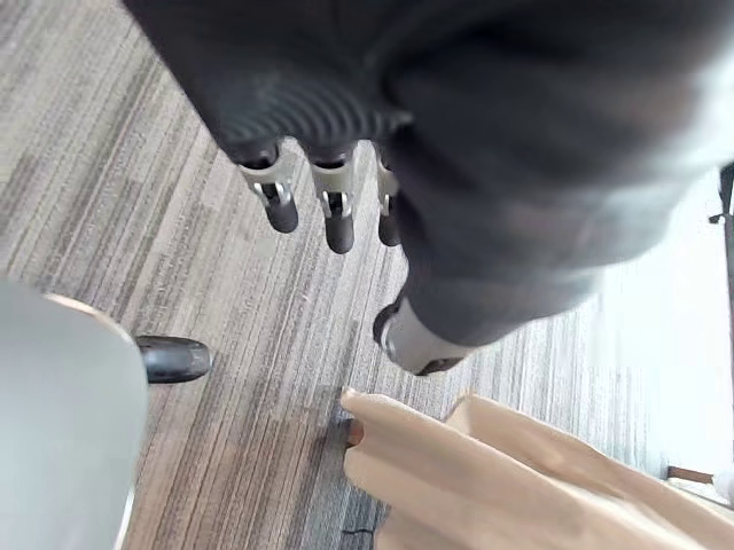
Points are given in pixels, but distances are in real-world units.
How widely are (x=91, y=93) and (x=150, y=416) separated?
1.559ft

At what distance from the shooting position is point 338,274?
668 millimetres

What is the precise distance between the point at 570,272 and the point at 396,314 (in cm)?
5.7

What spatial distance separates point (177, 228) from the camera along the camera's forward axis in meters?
0.534

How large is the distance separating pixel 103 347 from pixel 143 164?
0.466 metres

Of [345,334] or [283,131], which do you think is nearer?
[283,131]

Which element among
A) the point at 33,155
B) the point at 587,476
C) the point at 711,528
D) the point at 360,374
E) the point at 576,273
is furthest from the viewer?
the point at 360,374

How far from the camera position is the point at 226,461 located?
20.99 inches

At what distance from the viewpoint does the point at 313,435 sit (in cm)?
60.6

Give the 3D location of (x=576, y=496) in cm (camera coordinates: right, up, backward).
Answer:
(17.2, -18.1, -29.7)

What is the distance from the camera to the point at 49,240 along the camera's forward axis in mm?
457

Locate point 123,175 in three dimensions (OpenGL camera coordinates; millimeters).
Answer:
(-370, 162, -508)

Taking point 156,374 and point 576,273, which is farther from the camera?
point 156,374

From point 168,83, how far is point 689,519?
0.839 meters

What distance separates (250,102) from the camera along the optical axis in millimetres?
61

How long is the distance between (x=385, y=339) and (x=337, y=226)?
0.101 m

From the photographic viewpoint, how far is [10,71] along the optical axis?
454 mm

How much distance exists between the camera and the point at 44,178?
46.2 cm

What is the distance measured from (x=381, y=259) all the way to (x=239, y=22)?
679mm

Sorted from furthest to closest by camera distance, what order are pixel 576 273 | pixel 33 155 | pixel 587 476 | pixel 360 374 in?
pixel 360 374 > pixel 33 155 > pixel 587 476 > pixel 576 273

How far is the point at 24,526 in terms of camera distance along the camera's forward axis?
0.379 ft

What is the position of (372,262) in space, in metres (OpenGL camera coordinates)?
(-0.008, 0.049, -0.712)

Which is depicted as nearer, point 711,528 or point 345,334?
point 711,528
